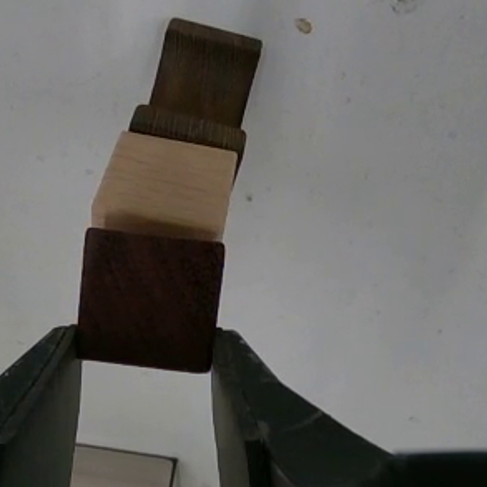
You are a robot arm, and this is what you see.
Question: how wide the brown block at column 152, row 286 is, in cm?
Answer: 3.0

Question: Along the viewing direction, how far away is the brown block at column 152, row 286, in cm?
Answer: 14.0

